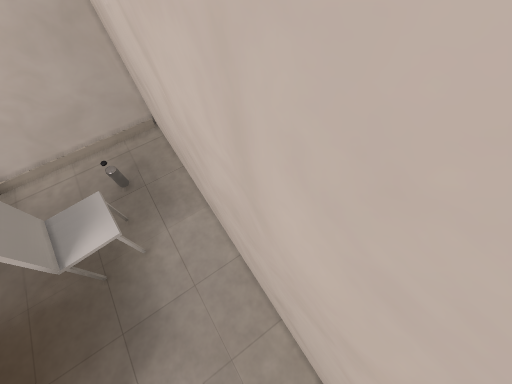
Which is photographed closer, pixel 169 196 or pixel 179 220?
pixel 179 220

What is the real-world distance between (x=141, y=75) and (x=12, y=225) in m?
1.193

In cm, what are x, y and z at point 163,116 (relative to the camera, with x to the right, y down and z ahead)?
(-61.1, -49.9, 143.4)

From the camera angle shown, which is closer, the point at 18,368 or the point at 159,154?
the point at 18,368

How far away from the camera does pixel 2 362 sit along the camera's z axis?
5.169 feet

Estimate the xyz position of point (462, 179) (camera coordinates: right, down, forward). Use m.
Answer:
(0.107, -0.006, 0.112)

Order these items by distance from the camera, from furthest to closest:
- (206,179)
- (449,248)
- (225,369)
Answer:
(225,369) → (206,179) → (449,248)

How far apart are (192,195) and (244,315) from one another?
122.0 centimetres

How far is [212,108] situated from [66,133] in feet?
9.003

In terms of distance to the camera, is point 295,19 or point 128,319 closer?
point 295,19

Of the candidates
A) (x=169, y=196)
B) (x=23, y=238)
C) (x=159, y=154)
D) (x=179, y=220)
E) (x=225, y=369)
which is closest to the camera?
(x=23, y=238)

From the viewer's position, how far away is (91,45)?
1931mm

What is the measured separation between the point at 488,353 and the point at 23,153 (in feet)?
10.871

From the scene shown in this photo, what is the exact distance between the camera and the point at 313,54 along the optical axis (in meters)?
0.152

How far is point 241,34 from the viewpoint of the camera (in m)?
0.213

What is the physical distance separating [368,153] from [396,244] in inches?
3.24

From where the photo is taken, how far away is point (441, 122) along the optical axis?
10.7cm

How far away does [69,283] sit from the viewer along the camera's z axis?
184.0cm

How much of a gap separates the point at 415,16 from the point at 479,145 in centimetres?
6.4

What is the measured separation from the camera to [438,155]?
0.381ft

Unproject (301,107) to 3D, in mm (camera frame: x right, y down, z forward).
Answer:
(40, -75, 192)

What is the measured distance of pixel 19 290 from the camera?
1.824 m

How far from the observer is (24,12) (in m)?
1.596
